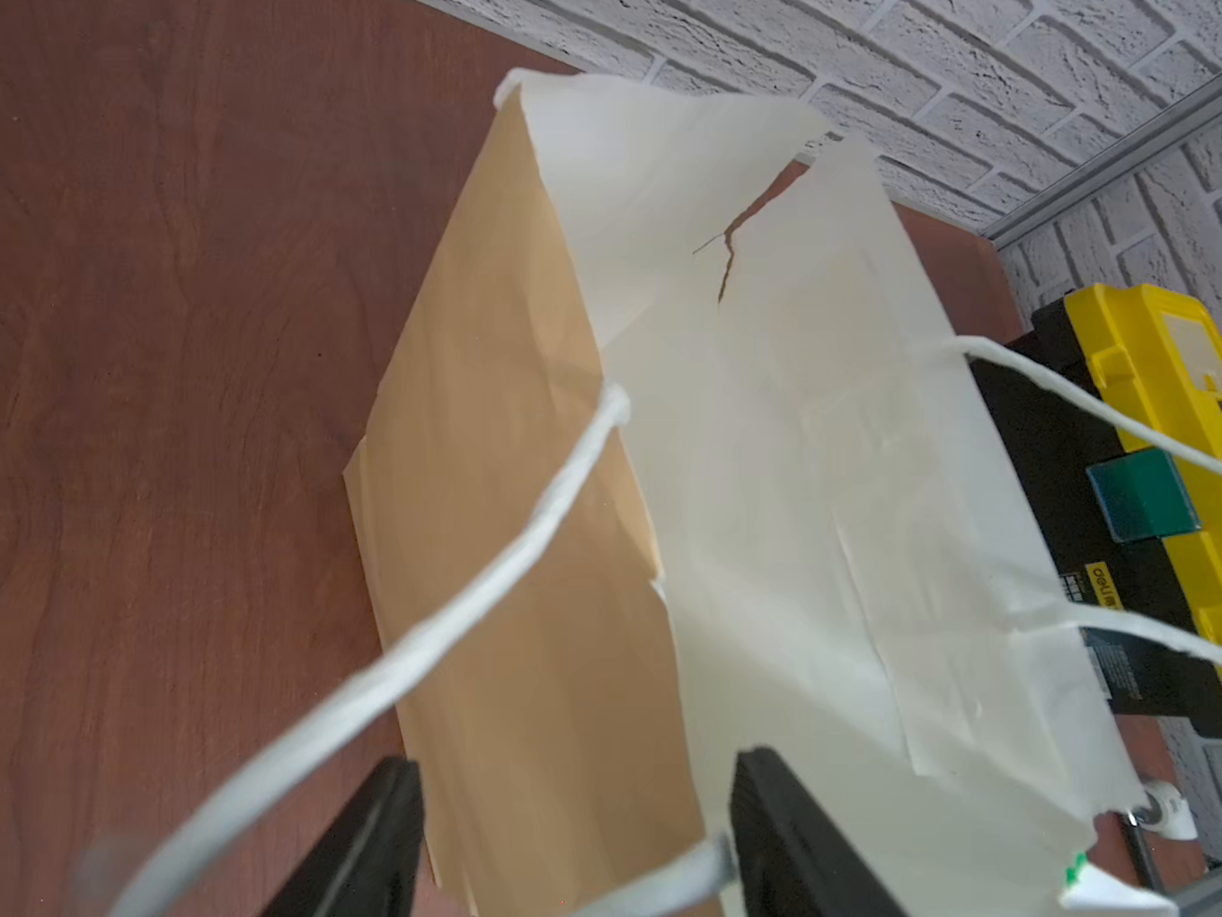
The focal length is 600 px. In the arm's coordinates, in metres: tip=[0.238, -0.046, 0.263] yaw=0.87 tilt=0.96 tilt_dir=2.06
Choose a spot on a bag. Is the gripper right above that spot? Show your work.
Bag: pixel (863, 597)
Spot straight below the gripper: (346, 718)
Error right in the image ≈ 0.137 m
Error up in the image ≈ 0.039 m
Image right, in the arm's axes = (cos(yaw), sin(yaw)) = (cos(0.87), sin(0.87)) = (0.645, 0.764)
Image up, in the arm's axes = (-sin(yaw), cos(yaw)) = (-0.764, 0.645)
Move = error right · image right + error up · image up = 0.137 · (0.645, 0.764) + 0.039 · (-0.764, 0.645) = (0.059, 0.130) m
New position = tip + move = (0.238, -0.046) + (0.059, 0.130) = (0.297, 0.084) m
Distance to move = √(0.059² + 0.130²) = 0.143 m
Lined up (within 0.02 m)? 0.143 ≥ 0.02, so no
